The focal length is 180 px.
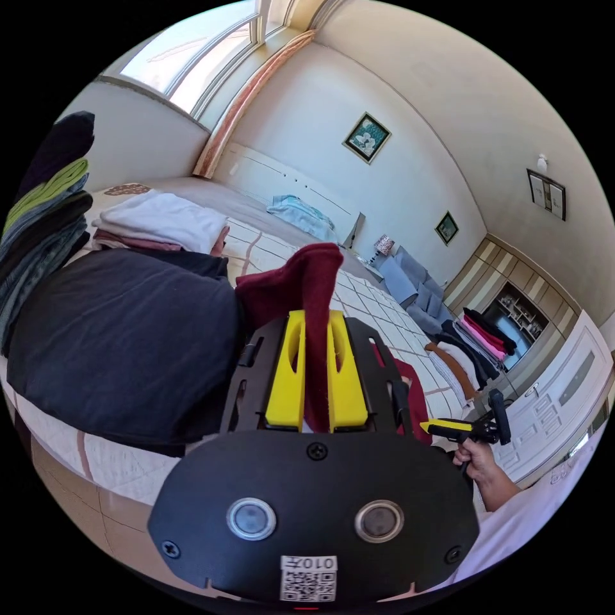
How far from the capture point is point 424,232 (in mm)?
2809

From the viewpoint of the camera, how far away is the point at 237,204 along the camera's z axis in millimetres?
1311

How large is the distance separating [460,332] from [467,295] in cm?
413.4

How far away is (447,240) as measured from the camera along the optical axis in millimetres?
3009

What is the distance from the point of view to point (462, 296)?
11.574ft

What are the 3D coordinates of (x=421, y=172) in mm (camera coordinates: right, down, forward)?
(1880, -2367, 2110)

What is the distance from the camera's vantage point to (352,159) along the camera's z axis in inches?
76.87

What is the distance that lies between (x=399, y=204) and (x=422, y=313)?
1.88 meters

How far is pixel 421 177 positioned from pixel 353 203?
1.41m

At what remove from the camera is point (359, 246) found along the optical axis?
2.76m

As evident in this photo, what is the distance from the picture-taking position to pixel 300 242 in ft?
4.22

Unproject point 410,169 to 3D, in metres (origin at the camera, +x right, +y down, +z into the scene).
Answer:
(1.651, -2.329, 2.083)

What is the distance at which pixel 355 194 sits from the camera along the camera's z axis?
2.27 metres

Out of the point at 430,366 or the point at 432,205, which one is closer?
the point at 430,366

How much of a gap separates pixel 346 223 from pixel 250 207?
155.0 centimetres

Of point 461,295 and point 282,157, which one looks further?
point 461,295

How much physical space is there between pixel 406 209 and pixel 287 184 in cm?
199.8

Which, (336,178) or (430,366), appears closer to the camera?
(430,366)

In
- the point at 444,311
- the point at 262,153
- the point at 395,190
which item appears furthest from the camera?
the point at 444,311

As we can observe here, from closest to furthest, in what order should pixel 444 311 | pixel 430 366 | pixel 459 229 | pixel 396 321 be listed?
1. pixel 430 366
2. pixel 396 321
3. pixel 459 229
4. pixel 444 311

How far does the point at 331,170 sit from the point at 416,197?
156.1 centimetres

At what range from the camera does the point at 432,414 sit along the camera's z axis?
48.2 cm

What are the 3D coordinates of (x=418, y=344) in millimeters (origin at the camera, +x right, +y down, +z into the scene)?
(642, 183, 945)
